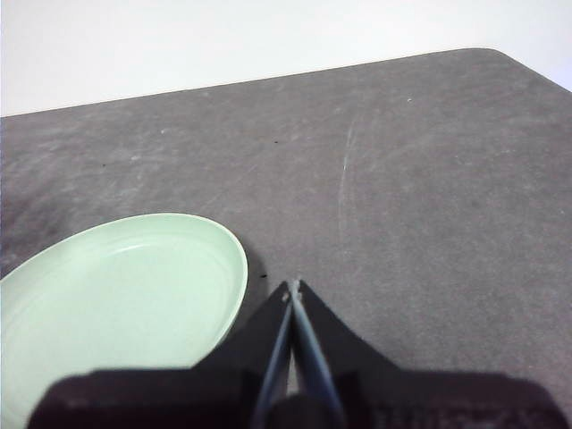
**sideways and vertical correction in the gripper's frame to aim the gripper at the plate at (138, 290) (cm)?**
Left: 11.9cm / down: 9.6cm

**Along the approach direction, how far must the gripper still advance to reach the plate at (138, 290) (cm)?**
15.4cm

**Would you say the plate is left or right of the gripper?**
Left

